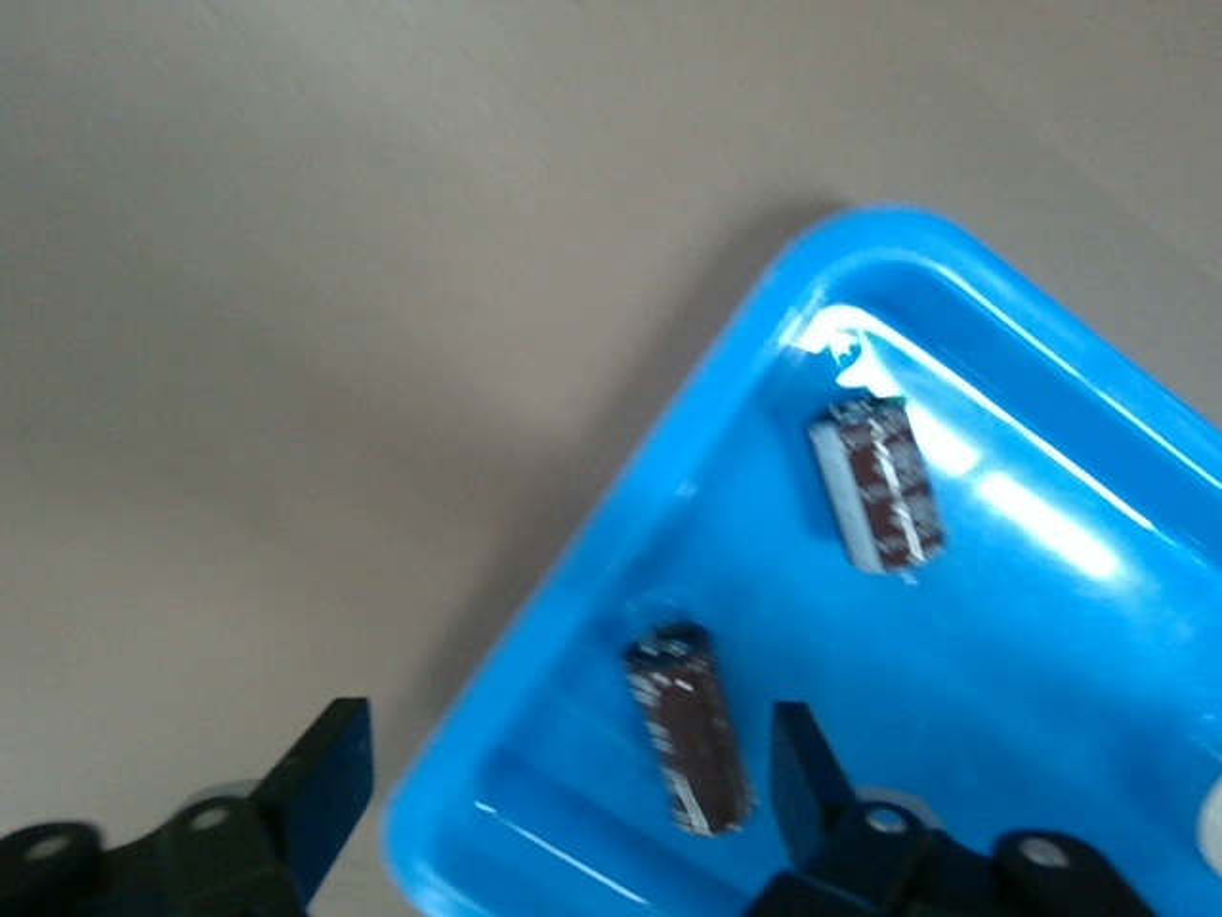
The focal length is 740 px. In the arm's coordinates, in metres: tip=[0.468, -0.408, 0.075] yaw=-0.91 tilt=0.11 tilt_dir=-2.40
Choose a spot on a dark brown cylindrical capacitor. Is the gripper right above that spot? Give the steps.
Dark brown cylindrical capacitor: pixel (673, 669)
Going straight down, the gripper lands at: (579, 644)
Gap right in the image ≈ 0.027 m
Gap up in the image ≈ -0.009 m
Image right, in the arm's axes = (cos(yaw), sin(yaw)) = (cos(-0.91), sin(-0.91)) = (0.614, -0.790)
Image up, in the arm's axes = (-sin(yaw), cos(yaw)) = (0.790, 0.614)
Move = gap right × image right + gap up × image up = 0.027 × (0.614, -0.790) + (-0.009) × (0.790, 0.614) = (0.009, -0.027) m
Target = tip + move = (0.468, -0.408) + (0.009, -0.027) = (0.477, -0.435) m
Distance to move = √(0.009² + (-0.027)²) = 0.028 m
Lined up (within 0.02 m)? 0.028 ≥ 0.02, so no
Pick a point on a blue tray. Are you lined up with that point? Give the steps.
Blue tray: pixel (1028, 682)
Going straight down, the gripper lands at: (579, 644)
Gap right in the image ≈ 0.150 m
Gap up in the image ≈ -0.030 m
Image right, in the arm's axes = (cos(yaw), sin(yaw)) = (cos(-0.91), sin(-0.91)) = (0.614, -0.790)
Image up, in the arm's axes = (-sin(yaw), cos(yaw)) = (0.790, 0.614)
Move = gap right × image right + gap up × image up = 0.150 × (0.614, -0.790) + (-0.030) × (0.790, 0.614) = (0.068, -0.137) m
Target = tip + move = (0.468, -0.408) + (0.068, -0.137) = (0.536, -0.545) m
Distance to move = √(0.068² + (-0.137)²) = 0.153 m
Lined up (within 0.02 m)? 0.153 ≥ 0.02, so no
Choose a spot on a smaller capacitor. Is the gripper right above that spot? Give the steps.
Smaller capacitor: pixel (867, 453)
Going straight down, the gripper lands at: (579, 644)
Gap right in the image ≈ 0.081 m
Gap up in the image ≈ 0.056 m
Image right, in the arm's axes = (cos(yaw), sin(yaw)) = (cos(-0.91), sin(-0.91)) = (0.614, -0.790)
Image up, in the arm's axes = (-sin(yaw), cos(yaw)) = (0.790, 0.614)
Move = gap right × image right + gap up × image up = 0.081 × (0.614, -0.790) + 0.056 × (0.790, 0.614) = (0.094, -0.030) m
Target = tip + move = (0.468, -0.408) + (0.094, -0.030) = (0.562, -0.438) m
Distance to move = √(0.094² + (-0.030)²) = 0.099 m
Lined up (within 0.02 m)? 0.099 ≥ 0.02, so no
